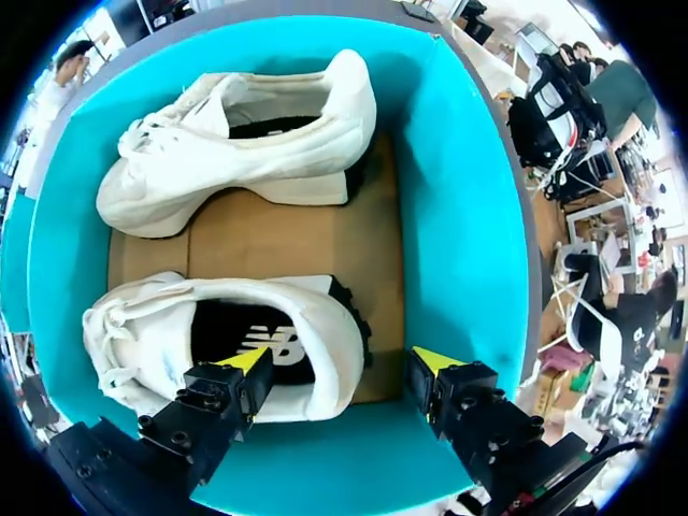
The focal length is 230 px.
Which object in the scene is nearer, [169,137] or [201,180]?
[169,137]

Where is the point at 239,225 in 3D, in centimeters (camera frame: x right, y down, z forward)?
(-9.6, -3.6, 19.6)

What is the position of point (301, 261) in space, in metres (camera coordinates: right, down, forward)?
(-0.036, -0.001, 0.199)

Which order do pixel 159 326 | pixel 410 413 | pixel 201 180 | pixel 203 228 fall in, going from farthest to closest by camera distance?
pixel 203 228 > pixel 410 413 > pixel 201 180 > pixel 159 326

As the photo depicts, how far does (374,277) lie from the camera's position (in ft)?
0.675

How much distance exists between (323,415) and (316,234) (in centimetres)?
15.4

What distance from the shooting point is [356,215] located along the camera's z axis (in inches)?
8.25

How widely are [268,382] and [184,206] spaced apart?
0.167 metres

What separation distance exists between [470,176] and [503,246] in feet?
0.149

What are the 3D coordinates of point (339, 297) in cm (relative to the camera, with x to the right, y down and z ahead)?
(-0.2, 2.6, 17.2)

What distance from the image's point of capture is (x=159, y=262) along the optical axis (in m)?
0.181

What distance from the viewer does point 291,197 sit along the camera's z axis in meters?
0.187

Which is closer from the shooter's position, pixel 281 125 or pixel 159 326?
pixel 159 326

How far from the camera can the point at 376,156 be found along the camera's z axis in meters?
0.220

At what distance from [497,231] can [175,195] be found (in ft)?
0.658

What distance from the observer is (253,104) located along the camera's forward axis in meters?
0.144

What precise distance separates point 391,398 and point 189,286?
200 mm

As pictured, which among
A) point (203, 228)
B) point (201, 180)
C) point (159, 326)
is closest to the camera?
point (159, 326)

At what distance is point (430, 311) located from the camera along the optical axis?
158 mm

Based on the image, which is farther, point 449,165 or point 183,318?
point 449,165

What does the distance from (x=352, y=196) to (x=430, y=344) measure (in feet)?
0.487

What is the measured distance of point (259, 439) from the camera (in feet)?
0.402

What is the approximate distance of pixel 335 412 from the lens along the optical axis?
3.02 inches
